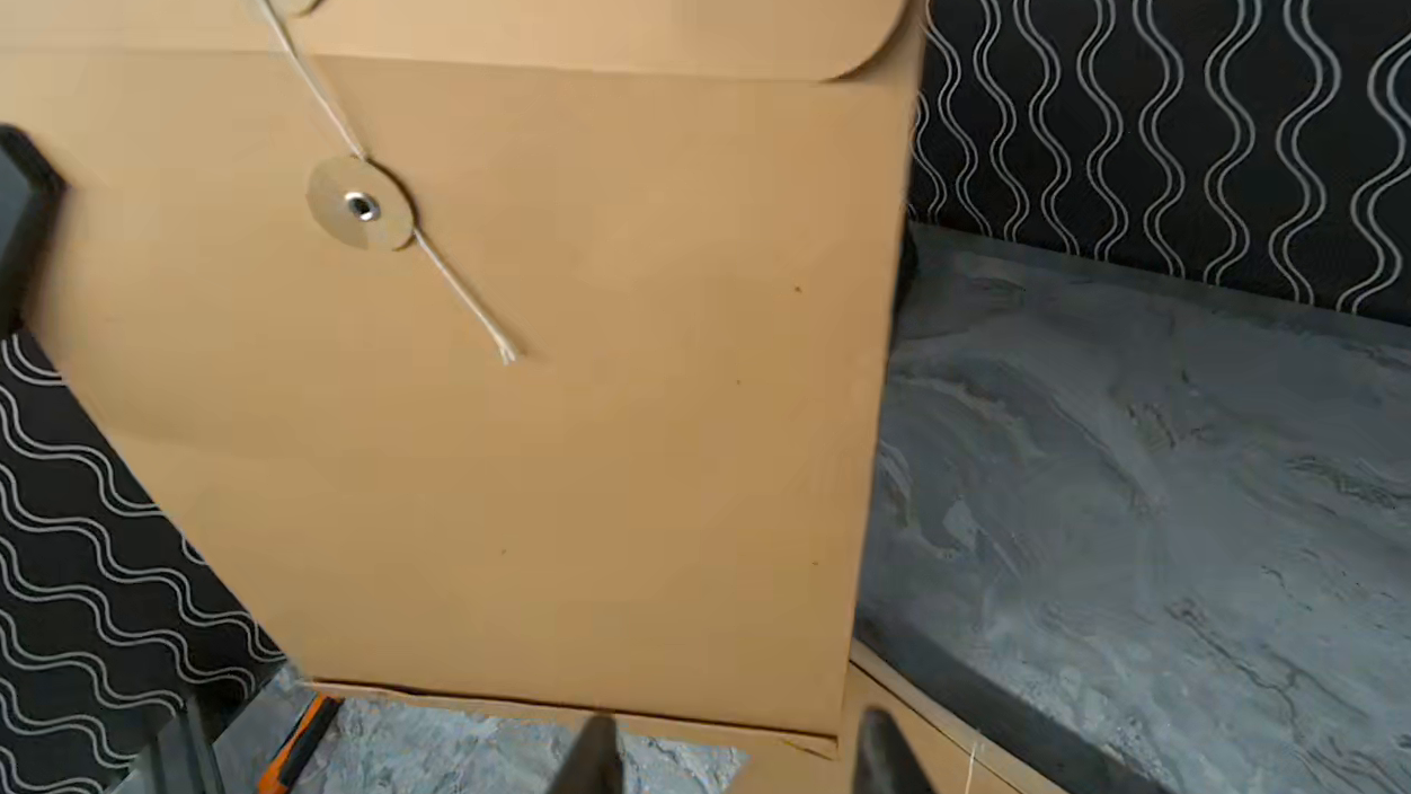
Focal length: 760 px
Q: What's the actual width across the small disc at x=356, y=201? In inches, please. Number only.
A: 1.0
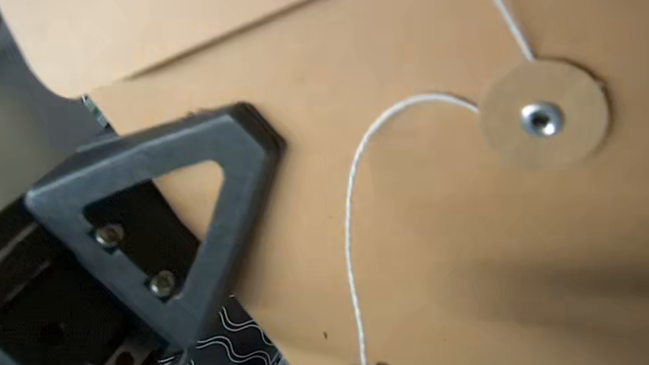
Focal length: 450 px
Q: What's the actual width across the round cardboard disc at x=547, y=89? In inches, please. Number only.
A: 0.9
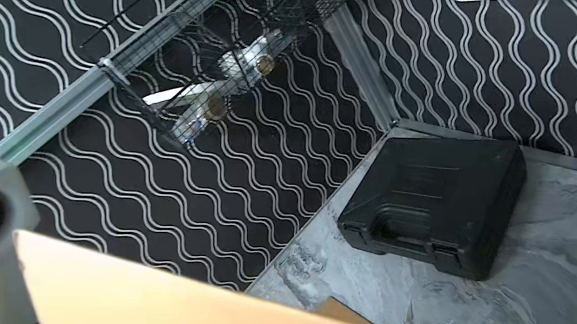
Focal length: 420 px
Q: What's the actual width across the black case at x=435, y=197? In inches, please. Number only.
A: 9.0
